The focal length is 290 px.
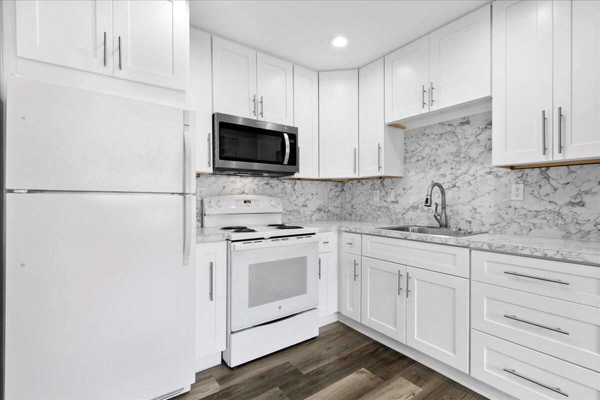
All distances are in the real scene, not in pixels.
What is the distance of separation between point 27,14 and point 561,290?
2762mm

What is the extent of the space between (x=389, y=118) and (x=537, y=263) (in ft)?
5.03

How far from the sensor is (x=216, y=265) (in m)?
1.94

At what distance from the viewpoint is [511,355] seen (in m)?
1.55

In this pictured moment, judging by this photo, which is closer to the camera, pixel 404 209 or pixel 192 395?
pixel 192 395

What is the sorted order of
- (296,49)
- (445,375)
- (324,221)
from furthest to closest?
(324,221) → (296,49) → (445,375)

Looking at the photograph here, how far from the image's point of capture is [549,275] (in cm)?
143

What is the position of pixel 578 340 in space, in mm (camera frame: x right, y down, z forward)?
(1289, 651, 1347)

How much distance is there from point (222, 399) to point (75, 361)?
782mm

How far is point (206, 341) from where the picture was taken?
1.90m

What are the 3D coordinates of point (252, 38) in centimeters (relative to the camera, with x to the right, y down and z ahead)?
(-38, -128, 231)

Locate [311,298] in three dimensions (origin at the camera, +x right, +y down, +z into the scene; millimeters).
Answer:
(96, 799, 2369)

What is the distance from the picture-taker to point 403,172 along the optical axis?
276 centimetres

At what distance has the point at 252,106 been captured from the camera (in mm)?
2428

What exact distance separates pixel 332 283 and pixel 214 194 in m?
1.32

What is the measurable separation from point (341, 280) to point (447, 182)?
1234mm

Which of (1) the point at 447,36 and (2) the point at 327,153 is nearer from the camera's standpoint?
(1) the point at 447,36

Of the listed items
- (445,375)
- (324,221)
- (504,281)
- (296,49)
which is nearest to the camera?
(504,281)

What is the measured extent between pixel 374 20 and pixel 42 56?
195 cm

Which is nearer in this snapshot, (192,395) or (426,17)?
(192,395)

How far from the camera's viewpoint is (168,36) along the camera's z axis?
1.66m

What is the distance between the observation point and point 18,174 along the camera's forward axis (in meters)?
1.23

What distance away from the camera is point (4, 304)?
1.23 m
